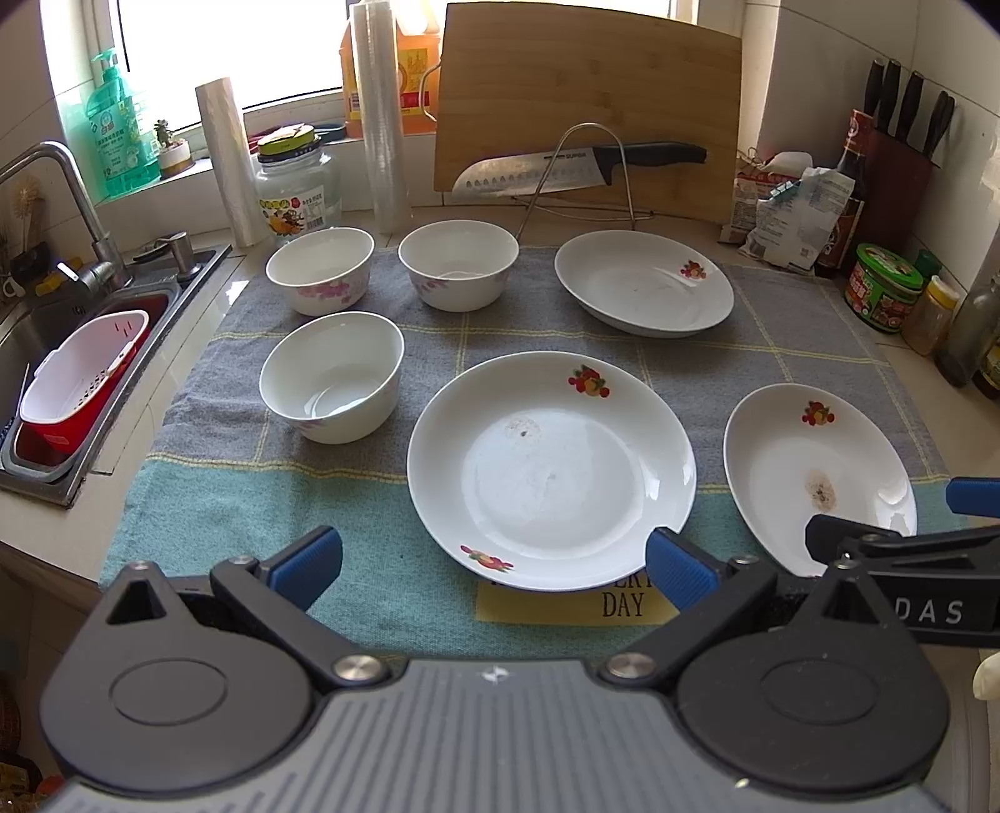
**Question:** Does the back-middle bowl surpass 0.08 metres in width?
**Answer:** Yes

**Question:** Tell me the distance between the camera and the towel. In meters, please. A rough figure will do. Just the number.
**Answer:** 0.30

**Question:** Give me the depth of the back-middle bowl. In meters, please. A rough figure will do. Just the number.
**Answer:** 0.46

**Question:** Where along the depth axis is the wooden cutting board, counting from the camera in meters? A rough figure will do. Just the number.
**Answer:** 0.44

